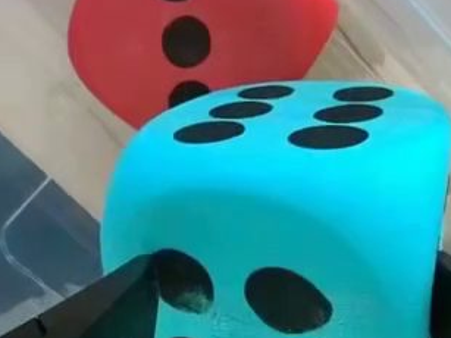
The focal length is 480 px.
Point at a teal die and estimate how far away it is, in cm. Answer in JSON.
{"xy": [279, 180], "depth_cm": 9.3}
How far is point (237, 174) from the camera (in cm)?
9.6
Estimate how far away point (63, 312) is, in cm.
7.6
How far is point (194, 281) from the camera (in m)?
0.105
